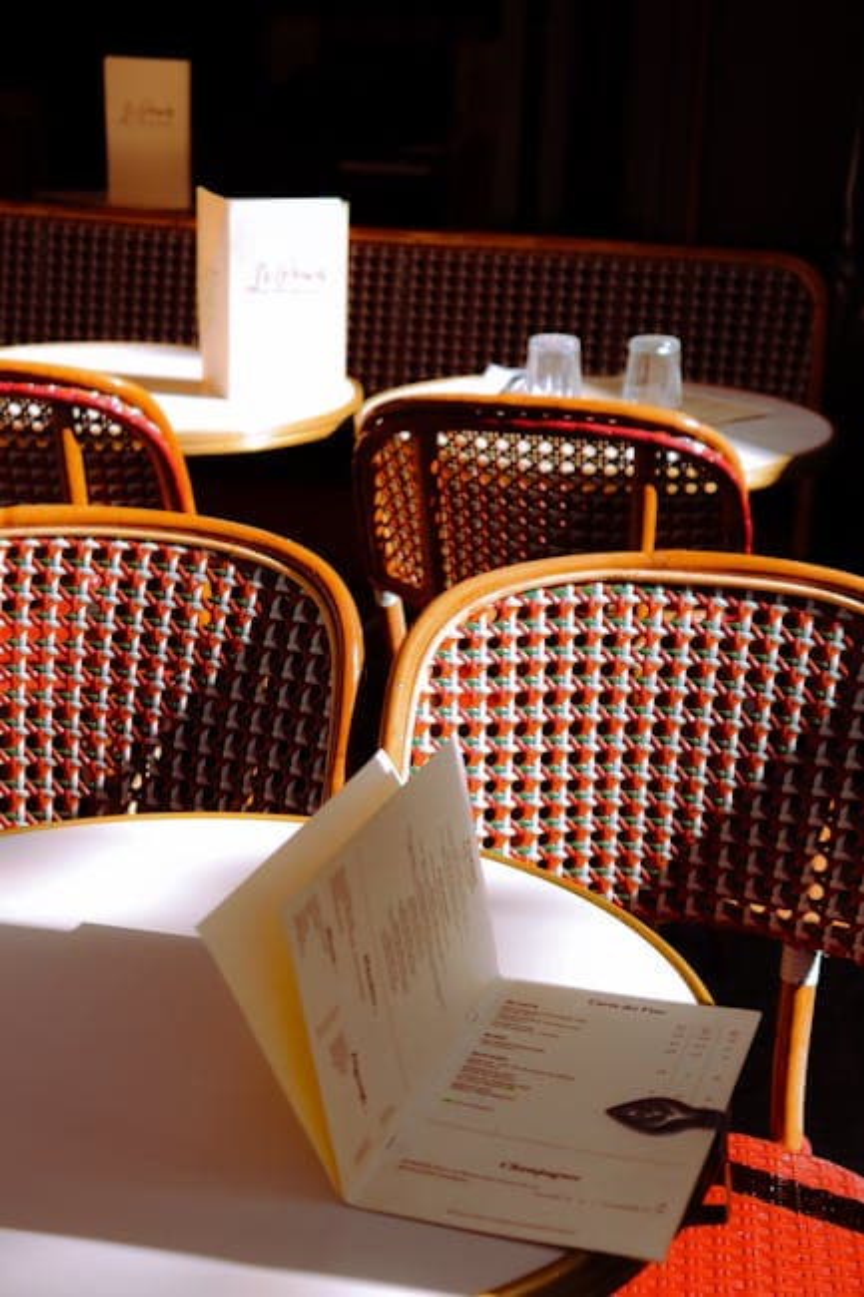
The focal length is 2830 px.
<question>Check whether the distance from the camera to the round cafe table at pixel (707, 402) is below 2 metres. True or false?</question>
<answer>False.</answer>
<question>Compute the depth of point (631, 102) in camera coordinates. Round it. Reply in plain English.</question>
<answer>From the lens, point (631, 102) is about 4.4 metres away.</answer>
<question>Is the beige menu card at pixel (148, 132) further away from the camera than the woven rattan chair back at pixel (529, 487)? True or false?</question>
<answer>True.</answer>
